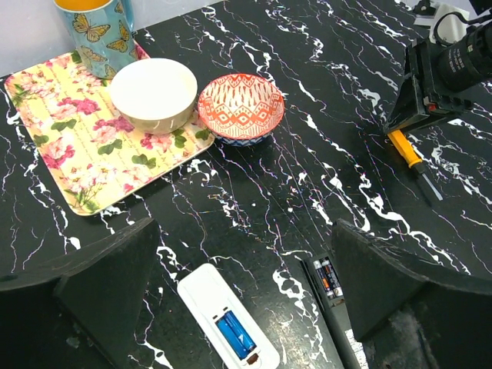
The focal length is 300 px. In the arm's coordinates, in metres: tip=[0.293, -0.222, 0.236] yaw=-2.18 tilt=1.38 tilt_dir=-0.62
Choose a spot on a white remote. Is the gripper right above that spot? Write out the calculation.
White remote: at (224, 311)
Going straight down, the gripper lands at: (236, 298)
Error right in the picture ≈ -0.013 m
Error up in the picture ≈ -0.014 m
Picture right, in the arm's axes = (cos(yaw), sin(yaw)) = (cos(-2.18), sin(-2.18)) = (-0.572, -0.820)
Picture up, in the arm's axes = (-sin(yaw), cos(yaw)) = (0.820, -0.572)
Move = error right × picture right + error up × picture up = -0.013 × (-0.572, -0.820) + (-0.014) × (0.820, -0.572) = (-0.004, 0.019) m
New position = tip + move = (0.293, -0.222) + (-0.004, 0.019) = (0.289, -0.203) m
Length of the move = √((-0.004)² + 0.019²) = 0.019 m
Lined up (within 0.02 m)? 0.019 < 0.02, so yes
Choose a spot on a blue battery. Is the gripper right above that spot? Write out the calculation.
Blue battery: at (234, 335)
Going straight down, the gripper lands at: (236, 298)
Error right in the picture ≈ -0.001 m
Error up in the picture ≈ -0.037 m
Picture right, in the arm's axes = (cos(yaw), sin(yaw)) = (cos(-2.18), sin(-2.18)) = (-0.572, -0.820)
Picture up, in the arm's axes = (-sin(yaw), cos(yaw)) = (0.820, -0.572)
Move = error right × picture right + error up × picture up = -0.001 × (-0.572, -0.820) + (-0.037) × (0.820, -0.572) = (-0.030, 0.022) m
New position = tip + move = (0.293, -0.222) + (-0.030, 0.022) = (0.263, -0.200) m
Length of the move = √((-0.030)² + 0.022²) = 0.037 m
Lined up (within 0.02 m)? 0.037 ≥ 0.02, so no
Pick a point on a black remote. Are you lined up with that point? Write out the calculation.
Black remote: at (332, 304)
Going straight down, the gripper lands at: (236, 298)
Error right in the picture ≈ 0.108 m
Error up in the picture ≈ -0.004 m
Picture right, in the arm's axes = (cos(yaw), sin(yaw)) = (cos(-2.18), sin(-2.18)) = (-0.572, -0.820)
Picture up, in the arm's axes = (-sin(yaw), cos(yaw)) = (0.820, -0.572)
Move = error right × picture right + error up × picture up = 0.108 × (-0.572, -0.820) + (-0.004) × (0.820, -0.572) = (-0.065, -0.086) m
New position = tip + move = (0.293, -0.222) + (-0.065, -0.086) = (0.228, -0.308) m
Length of the move = √((-0.065)² + (-0.086)²) = 0.108 m
Lined up (within 0.02 m)? 0.108 ≥ 0.02, so no
